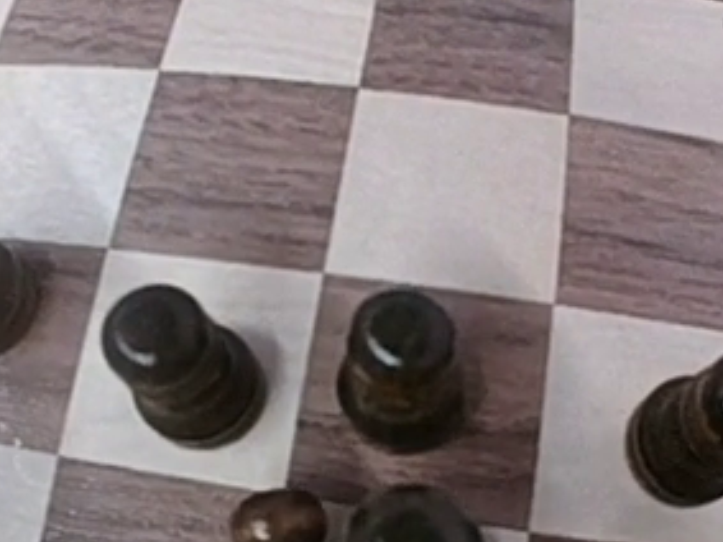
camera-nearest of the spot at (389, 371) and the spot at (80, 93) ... spot at (389, 371)
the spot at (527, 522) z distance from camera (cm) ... 10.1
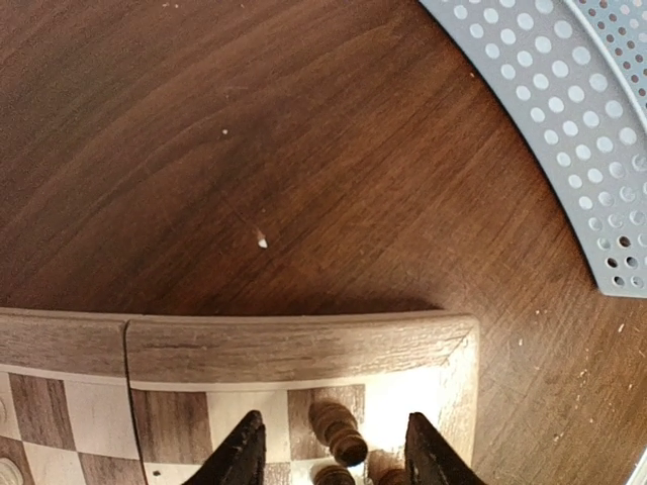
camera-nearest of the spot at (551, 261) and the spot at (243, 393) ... spot at (243, 393)
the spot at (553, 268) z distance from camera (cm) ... 18.1
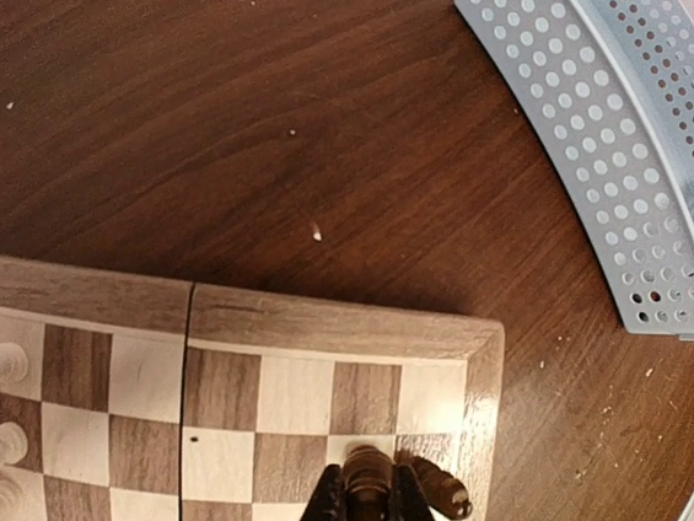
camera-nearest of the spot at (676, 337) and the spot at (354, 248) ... spot at (354, 248)
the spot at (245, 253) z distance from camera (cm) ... 18.3
